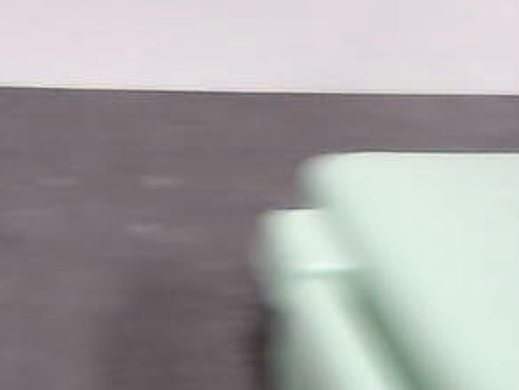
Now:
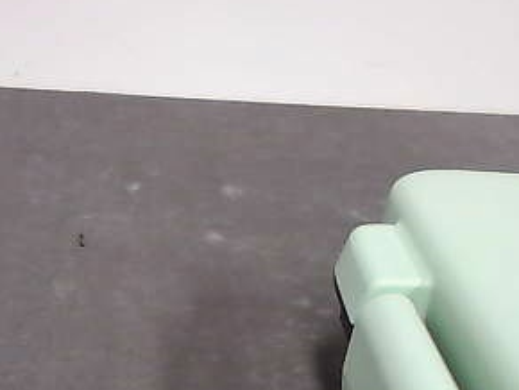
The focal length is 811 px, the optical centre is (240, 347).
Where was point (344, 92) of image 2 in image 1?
[264, 77]
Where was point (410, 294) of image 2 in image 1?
[338, 278]
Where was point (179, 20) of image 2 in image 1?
[93, 10]
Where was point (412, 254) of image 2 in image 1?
[338, 238]
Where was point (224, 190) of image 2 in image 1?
[148, 182]
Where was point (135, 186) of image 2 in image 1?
[57, 182]
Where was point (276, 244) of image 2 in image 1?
[205, 233]
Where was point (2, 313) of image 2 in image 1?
out of view
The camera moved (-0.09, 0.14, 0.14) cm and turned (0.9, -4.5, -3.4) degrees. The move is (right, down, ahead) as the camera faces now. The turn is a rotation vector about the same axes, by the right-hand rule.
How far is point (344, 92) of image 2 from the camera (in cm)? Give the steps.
In image 1: (264, 77)
Lens distortion: small
With the camera's turn undone = (264, 77) rotated by (-0.9, 4.5, 3.4) degrees = (343, 93)
Shift in x = 343 - 344 = -1 px, too small to triangulate
Estimated depth: about 70.8 cm
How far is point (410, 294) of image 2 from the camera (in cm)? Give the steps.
In image 1: (338, 278)
Lens distortion: small
With the camera's turn undone = (338, 278) rotated by (-0.9, 4.5, 3.4) degrees = (407, 298)
Shift in y = 298 - 294 = 4 px, too small to triangulate
Estimated depth: about 27.7 cm
